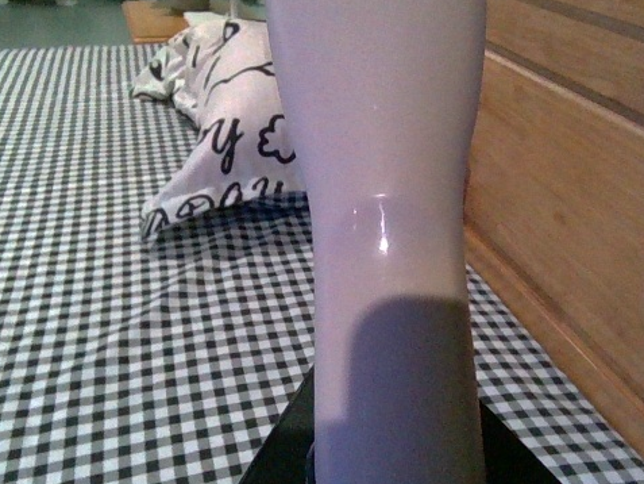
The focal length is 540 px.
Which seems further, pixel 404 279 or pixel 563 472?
pixel 563 472

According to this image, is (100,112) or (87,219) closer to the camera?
(87,219)

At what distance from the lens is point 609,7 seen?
0.45 metres

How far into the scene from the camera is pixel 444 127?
8.1 cm

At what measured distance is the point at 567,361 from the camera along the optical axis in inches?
20.83

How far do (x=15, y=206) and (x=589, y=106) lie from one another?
2.322 ft

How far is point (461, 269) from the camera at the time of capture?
0.08 metres

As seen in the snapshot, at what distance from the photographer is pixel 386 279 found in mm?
72

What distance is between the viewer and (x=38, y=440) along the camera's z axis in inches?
17.09

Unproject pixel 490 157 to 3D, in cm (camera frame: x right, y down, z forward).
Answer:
(19.9, -9.9, 63.1)

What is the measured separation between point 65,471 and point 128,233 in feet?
1.12

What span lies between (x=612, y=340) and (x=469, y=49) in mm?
470

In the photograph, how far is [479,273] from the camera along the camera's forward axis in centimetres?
67.1

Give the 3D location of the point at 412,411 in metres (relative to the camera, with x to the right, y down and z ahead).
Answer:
(0.011, 0.021, 0.067)

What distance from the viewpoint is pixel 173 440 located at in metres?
0.44

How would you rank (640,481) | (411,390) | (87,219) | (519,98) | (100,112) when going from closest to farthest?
(411,390), (640,481), (519,98), (87,219), (100,112)

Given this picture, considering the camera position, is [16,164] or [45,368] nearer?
[45,368]

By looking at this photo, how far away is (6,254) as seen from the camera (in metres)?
0.64

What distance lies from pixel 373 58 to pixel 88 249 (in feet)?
2.12

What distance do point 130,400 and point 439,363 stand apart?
46.1 cm

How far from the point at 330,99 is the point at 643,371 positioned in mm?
468

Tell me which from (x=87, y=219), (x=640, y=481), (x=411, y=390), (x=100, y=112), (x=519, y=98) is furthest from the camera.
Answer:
(x=100, y=112)

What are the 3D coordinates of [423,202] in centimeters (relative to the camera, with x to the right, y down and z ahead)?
(1.4, -0.6, 7.7)
